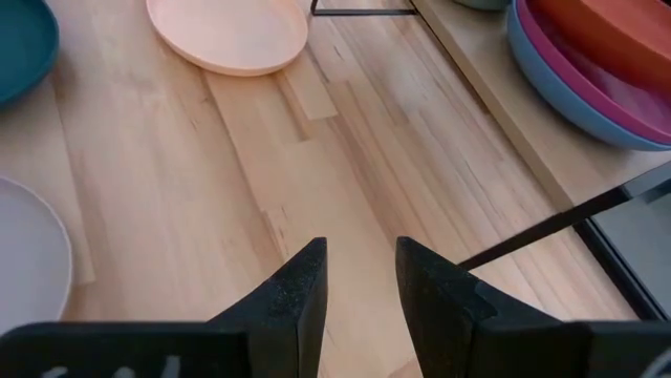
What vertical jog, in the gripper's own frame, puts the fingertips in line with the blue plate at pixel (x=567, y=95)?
The gripper's vertical error to the blue plate at pixel (x=567, y=95), expressed in its own frame, is 3.4 centimetres up.
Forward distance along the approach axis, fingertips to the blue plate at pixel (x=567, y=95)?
The along-axis distance from the fingertips to the blue plate at pixel (x=567, y=95) works out to 16.9 centimetres.
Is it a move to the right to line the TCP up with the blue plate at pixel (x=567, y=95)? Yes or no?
Yes.
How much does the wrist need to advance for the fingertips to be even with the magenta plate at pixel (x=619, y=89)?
Along the gripper's pointing direction, the magenta plate at pixel (x=619, y=89) lies ahead of the fingertips by 18.4 centimetres.
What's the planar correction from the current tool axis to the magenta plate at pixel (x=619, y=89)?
The alignment correction needed for the magenta plate at pixel (x=619, y=89) in the gripper frame is 21.4 centimetres to the right and 3.7 centimetres up.
